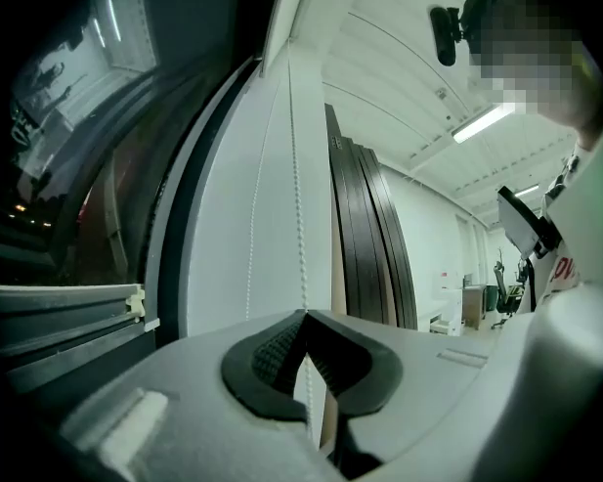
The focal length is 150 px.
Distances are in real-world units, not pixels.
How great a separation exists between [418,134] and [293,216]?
2311 millimetres

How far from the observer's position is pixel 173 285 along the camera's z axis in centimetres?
16.3

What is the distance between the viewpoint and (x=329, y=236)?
27.8 cm

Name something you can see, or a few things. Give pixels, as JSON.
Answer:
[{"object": "chain", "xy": [297, 197]}]

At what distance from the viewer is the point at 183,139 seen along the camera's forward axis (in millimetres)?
164

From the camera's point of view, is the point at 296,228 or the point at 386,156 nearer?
the point at 296,228

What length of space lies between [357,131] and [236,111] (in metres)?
1.861

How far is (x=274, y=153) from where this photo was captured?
0.281 metres

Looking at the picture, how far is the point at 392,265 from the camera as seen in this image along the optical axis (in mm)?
503

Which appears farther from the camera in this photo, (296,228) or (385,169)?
(385,169)

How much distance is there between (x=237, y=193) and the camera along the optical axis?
24.5 cm

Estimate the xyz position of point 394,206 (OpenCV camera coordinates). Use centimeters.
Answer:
(40.9, -15.1, 57.7)

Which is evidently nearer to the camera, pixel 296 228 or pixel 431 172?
pixel 296 228

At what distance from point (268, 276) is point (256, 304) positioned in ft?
0.162

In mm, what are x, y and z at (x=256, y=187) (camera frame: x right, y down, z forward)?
(-83, -99, 256)

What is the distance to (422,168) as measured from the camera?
188.7 centimetres

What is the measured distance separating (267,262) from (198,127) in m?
0.268

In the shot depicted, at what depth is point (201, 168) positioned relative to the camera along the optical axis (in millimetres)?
203
